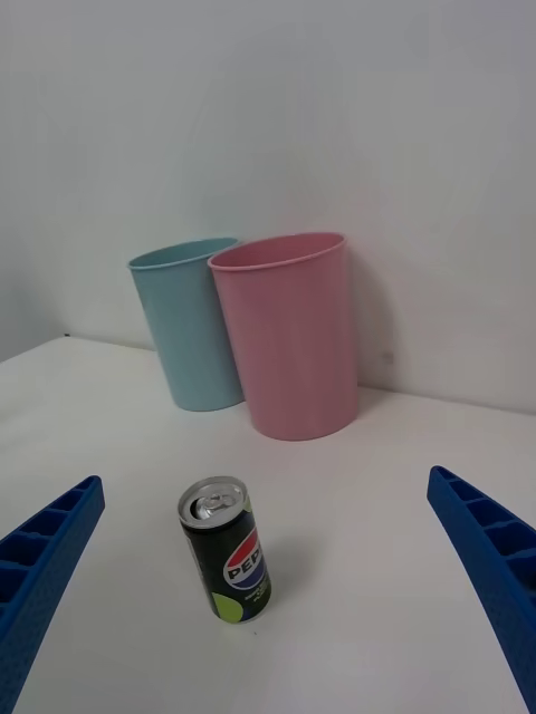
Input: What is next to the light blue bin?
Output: A pink bin is next to the light blue bin.
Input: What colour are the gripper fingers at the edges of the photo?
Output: Dark blue
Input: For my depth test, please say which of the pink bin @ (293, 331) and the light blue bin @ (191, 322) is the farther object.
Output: light blue bin
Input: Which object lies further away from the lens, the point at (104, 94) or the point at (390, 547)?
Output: point at (104, 94)
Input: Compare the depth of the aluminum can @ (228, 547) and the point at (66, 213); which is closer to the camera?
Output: aluminum can @ (228, 547)
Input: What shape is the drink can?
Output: The drink can is a cylinder.
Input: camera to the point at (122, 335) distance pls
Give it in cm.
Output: 97.9
